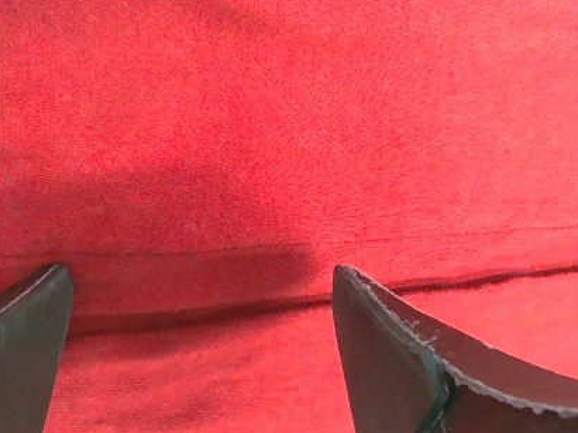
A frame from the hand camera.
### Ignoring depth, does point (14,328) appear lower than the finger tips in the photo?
yes

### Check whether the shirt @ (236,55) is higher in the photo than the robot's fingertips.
yes

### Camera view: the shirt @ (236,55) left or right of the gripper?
right

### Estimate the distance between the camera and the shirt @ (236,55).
approx. 14.3 centimeters

